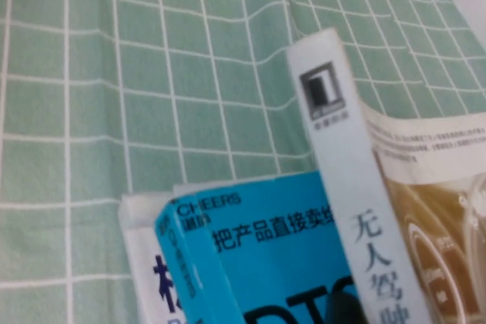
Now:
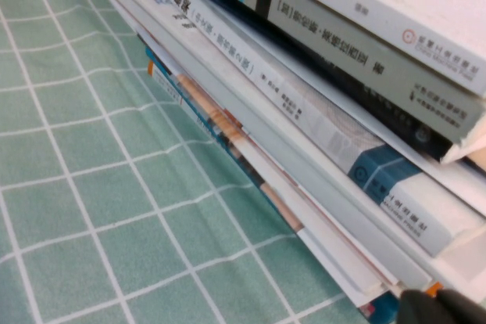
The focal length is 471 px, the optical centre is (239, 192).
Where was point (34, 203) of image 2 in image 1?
out of view
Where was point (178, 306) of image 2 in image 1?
out of view
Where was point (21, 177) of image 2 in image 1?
out of view
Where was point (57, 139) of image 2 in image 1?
out of view
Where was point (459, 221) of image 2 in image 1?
out of view
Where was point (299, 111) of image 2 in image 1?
out of view
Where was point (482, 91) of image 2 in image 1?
out of view
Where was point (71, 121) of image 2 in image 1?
out of view
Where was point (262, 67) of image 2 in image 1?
out of view
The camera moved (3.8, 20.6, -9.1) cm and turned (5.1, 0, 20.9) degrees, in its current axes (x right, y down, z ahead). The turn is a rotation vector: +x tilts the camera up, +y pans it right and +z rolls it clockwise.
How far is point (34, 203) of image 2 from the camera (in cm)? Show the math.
Same point in image 1: out of view, so can't triangulate
Estimated depth ≈ 26.0 cm
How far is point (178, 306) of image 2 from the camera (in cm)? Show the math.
Same point in image 1: out of view, so can't triangulate
Estimated depth ≈ 23.1 cm
